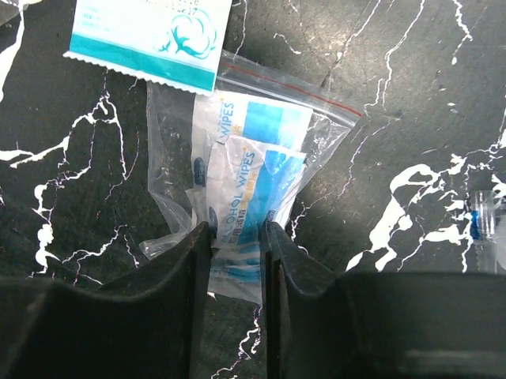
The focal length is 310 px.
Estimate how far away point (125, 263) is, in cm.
17.4
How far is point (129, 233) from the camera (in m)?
0.167
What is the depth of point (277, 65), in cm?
13.1
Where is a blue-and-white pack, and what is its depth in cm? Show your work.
Location: (159, 41)
Opposite edges: (75, 18), (220, 48)
Apparent size = √((220 - 75)² + (48 - 18)²) = 148 px
Physical size ≈ 5.6 cm
Depth = focal length × physical size / apparent size = 310 × 5.6 / 148 = 11.7 cm
